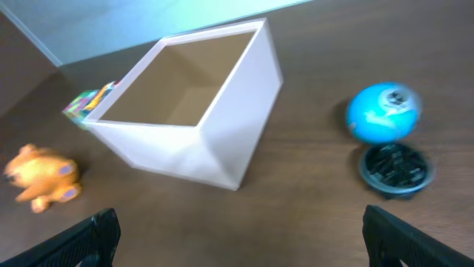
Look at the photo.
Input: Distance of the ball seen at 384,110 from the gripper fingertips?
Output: approx. 7.4 in
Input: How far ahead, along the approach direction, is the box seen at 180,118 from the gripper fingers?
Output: approx. 12.4 in
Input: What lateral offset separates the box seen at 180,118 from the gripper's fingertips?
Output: 3.8 in left
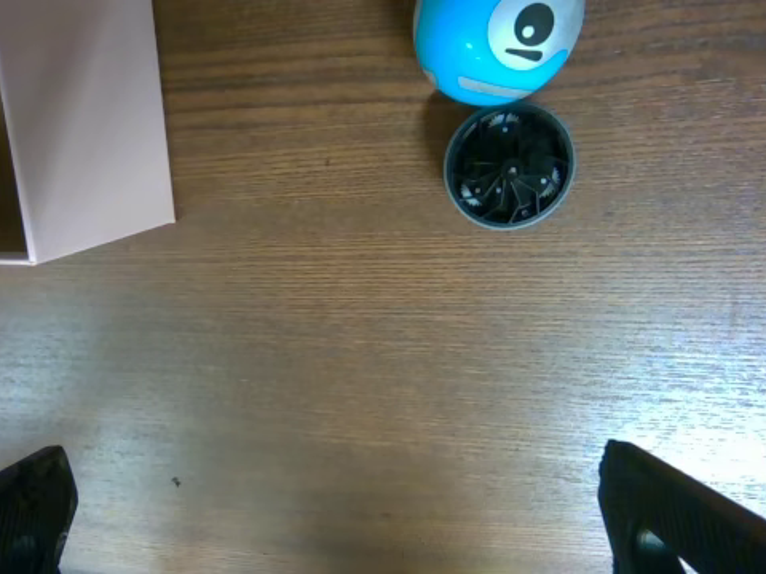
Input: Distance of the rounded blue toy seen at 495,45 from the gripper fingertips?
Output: approx. 6.0 in
